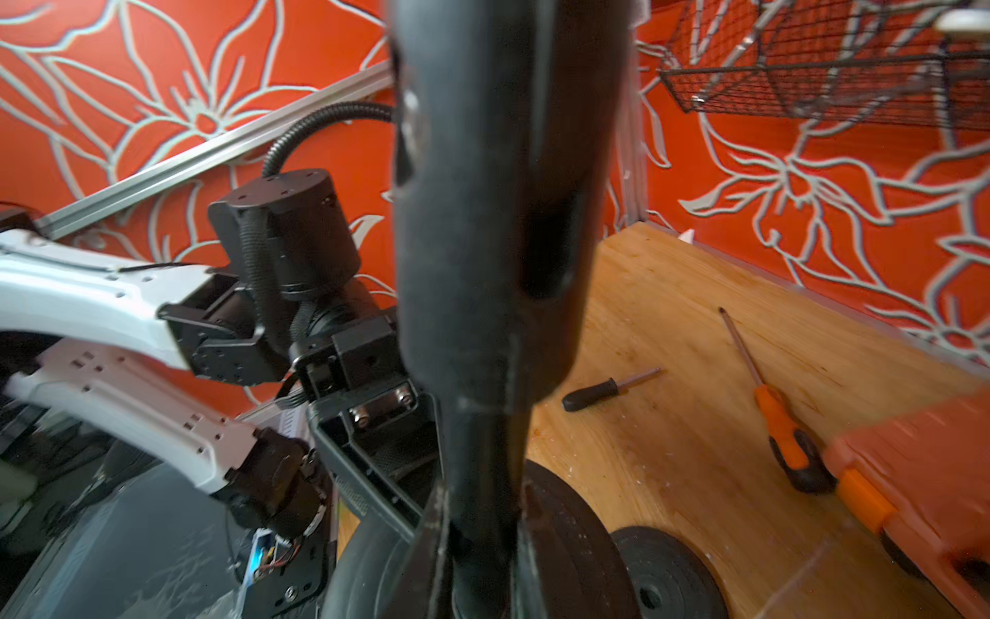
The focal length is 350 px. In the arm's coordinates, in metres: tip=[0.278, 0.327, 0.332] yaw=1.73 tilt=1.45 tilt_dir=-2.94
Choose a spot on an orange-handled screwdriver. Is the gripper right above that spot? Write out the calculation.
Orange-handled screwdriver: at (776, 418)
Going straight down, the gripper lands: below the image
Offset right in the image ≈ 0.230 m
Offset up in the image ≈ 0.192 m
Image right, in the arm's axes = (cos(yaw), sin(yaw)) = (cos(1.73), sin(1.73)) = (-0.159, 0.987)
Image up, in the arm's axes = (-sin(yaw), cos(yaw)) = (-0.987, -0.159)
Move = offset right × image right + offset up × image up = 0.230 × (-0.159, 0.987) + 0.192 × (-0.987, -0.159) = (-0.226, 0.196) m
Target = tip + move = (0.278, 0.327) + (-0.226, 0.196) = (0.052, 0.523) m
Length of the move = √((-0.226)² + 0.196²) = 0.299 m
Lined up (within 0.02 m)? 0.299 ≥ 0.02, so no
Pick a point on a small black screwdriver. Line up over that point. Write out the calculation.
Small black screwdriver: at (610, 388)
Going straight down, the gripper lands: below the image
Offset right in the image ≈ 0.084 m
Offset up in the image ≈ 0.283 m
Image right, in the arm's axes = (cos(yaw), sin(yaw)) = (cos(1.73), sin(1.73)) = (-0.159, 0.987)
Image up, in the arm's axes = (-sin(yaw), cos(yaw)) = (-0.987, -0.159)
Move = offset right × image right + offset up × image up = 0.084 × (-0.159, 0.987) + 0.283 × (-0.987, -0.159) = (-0.293, 0.038) m
Target = tip + move = (0.278, 0.327) + (-0.293, 0.038) = (-0.015, 0.365) m
Length of the move = √((-0.293)² + 0.038²) = 0.295 m
Lined up before the move (within 0.02 m)? 0.295 ≥ 0.02, so no
